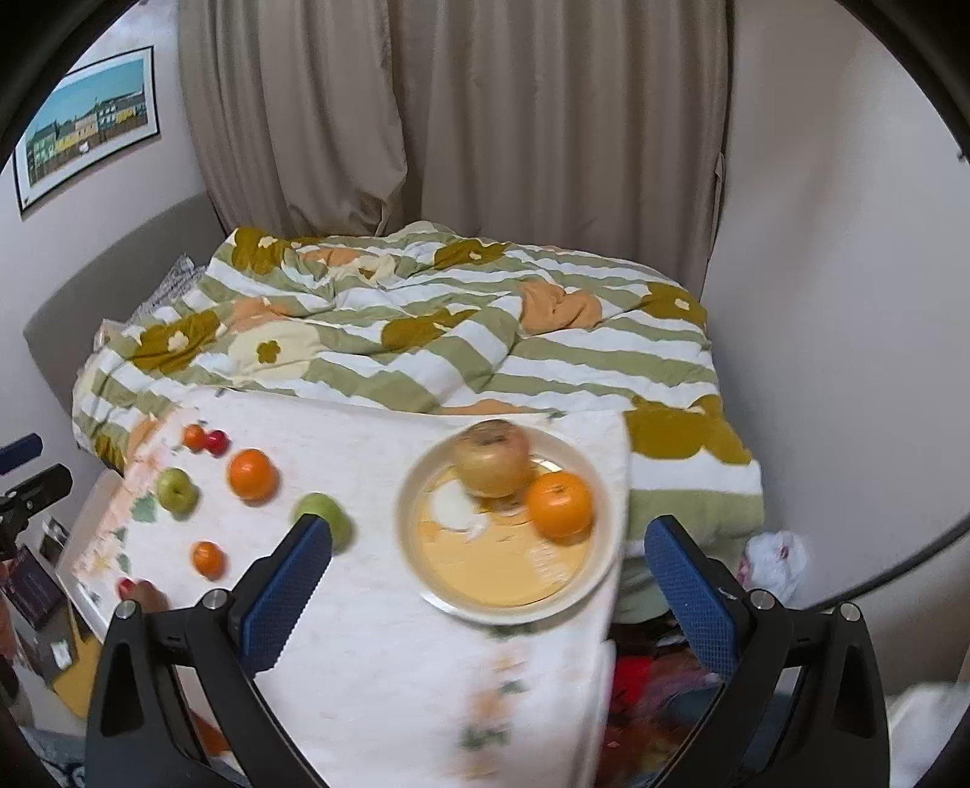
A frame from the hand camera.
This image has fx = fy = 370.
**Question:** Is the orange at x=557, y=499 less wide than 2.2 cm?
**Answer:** No.

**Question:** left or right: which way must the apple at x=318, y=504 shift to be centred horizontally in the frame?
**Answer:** Right.

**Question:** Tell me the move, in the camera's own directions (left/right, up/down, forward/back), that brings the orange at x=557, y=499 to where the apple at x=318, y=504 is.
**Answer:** 20.7 cm left; 1.1 cm down; 0.6 cm forward.

